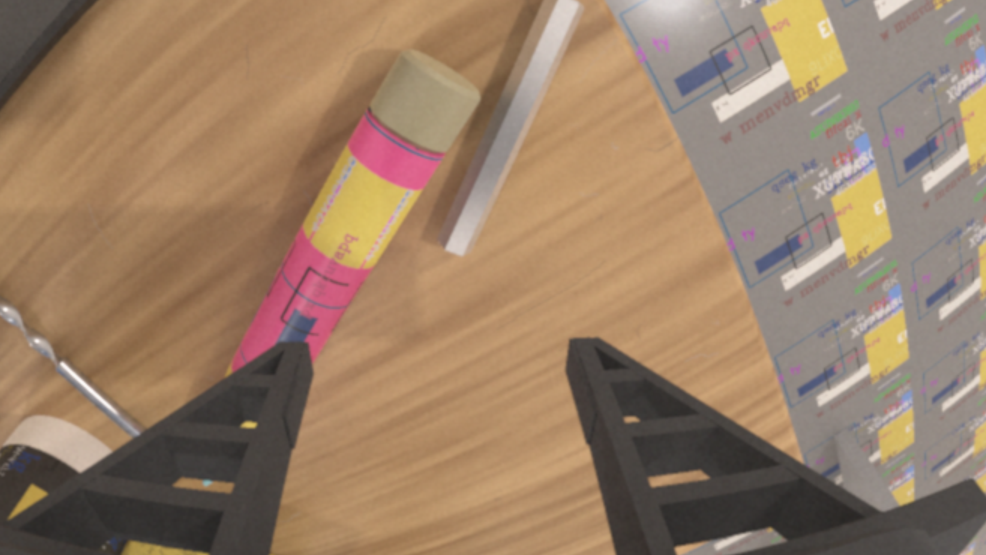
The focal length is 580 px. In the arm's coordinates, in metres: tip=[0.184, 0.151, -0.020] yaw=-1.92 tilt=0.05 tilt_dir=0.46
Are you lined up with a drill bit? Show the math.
Drill bit: at (50, 353)
Going straight down, the gripper lands at: (444, 250)
Error right in the picture ≈ -0.114 m
Error up in the picture ≈ -0.033 m
Picture right, in the arm's axes = (cos(yaw), sin(yaw)) = (cos(-1.92), sin(-1.92)) = (-0.342, -0.940)
Picture up, in the arm's axes = (-sin(yaw), cos(yaw)) = (0.940, -0.342)
Move = error right · picture right + error up · picture up = -0.114 · (-0.342, -0.940) + (-0.033) · (0.940, -0.342) = (0.008, 0.118) m
New position = tip + move = (0.184, 0.151) + (0.008, 0.118) = (0.192, 0.269) m
Distance to move = √(0.008² + 0.118²) = 0.118 m
Lined up (within 0.02 m)? 0.118 ≥ 0.02, so no
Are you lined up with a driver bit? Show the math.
Driver bit: at (511, 122)
Going straight down, the gripper lands at: (444, 250)
Error right in the picture ≈ 0.013 m
Error up in the picture ≈ 0.029 m
Picture right, in the arm's axes = (cos(yaw), sin(yaw)) = (cos(-1.92), sin(-1.92)) = (-0.342, -0.940)
Picture up, in the arm's axes = (-sin(yaw), cos(yaw)) = (0.940, -0.342)
Move = error right · picture right + error up · picture up = 0.013 · (-0.342, -0.940) + 0.029 · (0.940, -0.342) = (0.023, -0.022) m
New position = tip + move = (0.184, 0.151) + (0.023, -0.022) = (0.207, 0.129) m
Distance to move = √(0.023² + (-0.022)²) = 0.032 m
Lined up (within 0.02 m)? 0.032 ≥ 0.02, so no
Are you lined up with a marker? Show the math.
Marker: at (362, 204)
Going straight down, the gripper lands at: (444, 250)
Error right in the picture ≈ -0.015 m
Error up in the picture ≈ 0.017 m
Picture right, in the arm's axes = (cos(yaw), sin(yaw)) = (cos(-1.92), sin(-1.92)) = (-0.342, -0.940)
Picture up, in the arm's axes = (-sin(yaw), cos(yaw)) = (0.940, -0.342)
Move = error right · picture right + error up · picture up = -0.015 · (-0.342, -0.940) + 0.017 · (0.940, -0.342) = (0.021, 0.008) m
New position = tip + move = (0.184, 0.151) + (0.021, 0.008) = (0.205, 0.159) m
Distance to move = √(0.021² + 0.008²) = 0.022 m
Lined up (within 0.02 m)? 0.022 ≥ 0.02, so no
